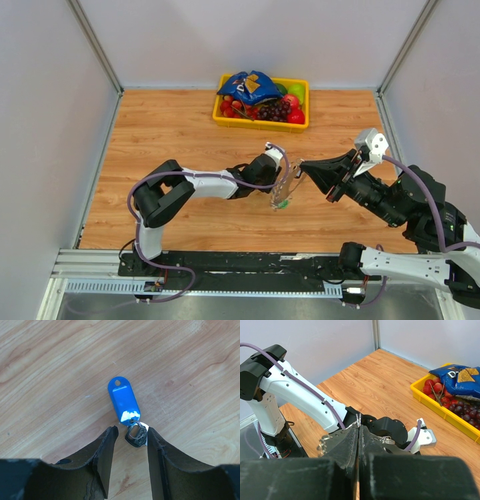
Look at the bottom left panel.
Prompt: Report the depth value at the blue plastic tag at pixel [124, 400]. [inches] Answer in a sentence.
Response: In camera coordinates, the blue plastic tag at pixel [124, 400] has a depth of 6.1 inches.

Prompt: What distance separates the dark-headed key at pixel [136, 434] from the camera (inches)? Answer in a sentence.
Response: In this image, the depth of the dark-headed key at pixel [136, 434] is roughly 6.3 inches.

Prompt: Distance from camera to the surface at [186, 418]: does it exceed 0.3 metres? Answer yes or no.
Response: no

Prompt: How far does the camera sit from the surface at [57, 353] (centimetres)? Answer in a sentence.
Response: The estimated depth of the surface at [57, 353] from the camera is 16.0 centimetres.

